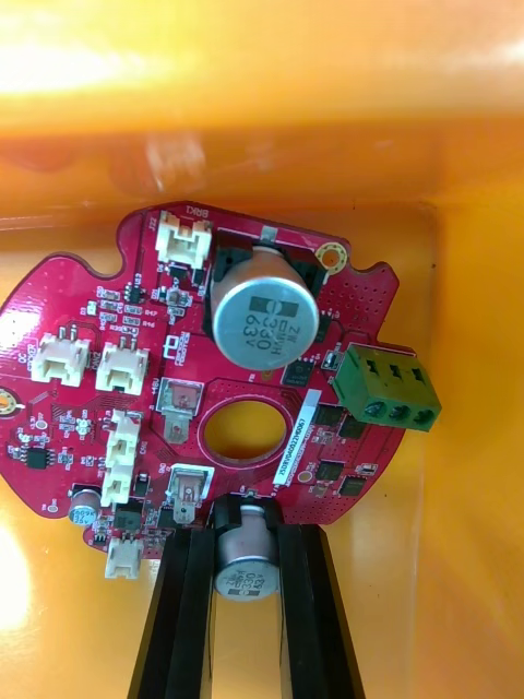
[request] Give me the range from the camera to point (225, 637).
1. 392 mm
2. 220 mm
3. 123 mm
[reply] 3
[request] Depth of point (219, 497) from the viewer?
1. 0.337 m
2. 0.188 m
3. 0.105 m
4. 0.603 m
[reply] 3
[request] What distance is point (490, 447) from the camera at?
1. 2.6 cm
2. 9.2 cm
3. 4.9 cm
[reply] 2
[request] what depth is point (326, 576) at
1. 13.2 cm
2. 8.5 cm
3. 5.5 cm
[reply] 2
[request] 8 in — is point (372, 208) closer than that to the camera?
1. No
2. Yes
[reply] 2
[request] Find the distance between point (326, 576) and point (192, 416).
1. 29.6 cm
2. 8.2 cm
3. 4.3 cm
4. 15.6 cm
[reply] 3
